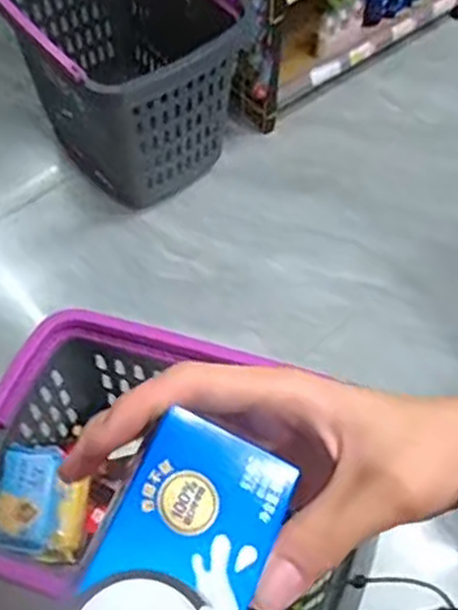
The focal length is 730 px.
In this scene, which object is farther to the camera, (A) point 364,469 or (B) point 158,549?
(A) point 364,469

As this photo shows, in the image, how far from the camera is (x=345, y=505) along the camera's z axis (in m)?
0.266

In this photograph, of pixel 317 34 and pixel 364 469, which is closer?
pixel 364 469

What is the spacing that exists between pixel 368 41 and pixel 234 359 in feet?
4.418

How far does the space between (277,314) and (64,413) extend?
26.92 inches

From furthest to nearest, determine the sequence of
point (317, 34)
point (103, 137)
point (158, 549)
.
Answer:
point (317, 34) → point (103, 137) → point (158, 549)

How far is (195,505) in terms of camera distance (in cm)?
25.1

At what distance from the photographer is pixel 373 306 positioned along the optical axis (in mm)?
1825

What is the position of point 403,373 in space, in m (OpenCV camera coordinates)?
(0.410, 0.161, 1.744)

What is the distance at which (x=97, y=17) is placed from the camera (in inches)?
78.27

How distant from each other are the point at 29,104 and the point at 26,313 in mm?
680

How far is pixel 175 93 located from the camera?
1.649 m

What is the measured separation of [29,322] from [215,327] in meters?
0.475

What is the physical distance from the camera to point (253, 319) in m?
1.815

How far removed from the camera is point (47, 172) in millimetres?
2007

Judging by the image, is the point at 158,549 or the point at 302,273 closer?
the point at 158,549

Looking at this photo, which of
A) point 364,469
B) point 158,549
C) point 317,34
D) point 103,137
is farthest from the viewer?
point 317,34

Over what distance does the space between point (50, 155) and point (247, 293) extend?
0.717 meters

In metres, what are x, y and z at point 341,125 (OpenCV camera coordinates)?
(0.318, -0.509, 2.118)

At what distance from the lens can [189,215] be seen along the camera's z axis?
1944 mm

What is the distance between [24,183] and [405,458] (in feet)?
6.110

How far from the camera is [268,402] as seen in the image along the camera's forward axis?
28.6cm

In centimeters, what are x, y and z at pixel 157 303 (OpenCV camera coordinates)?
(-18.1, -0.5, 184.4)
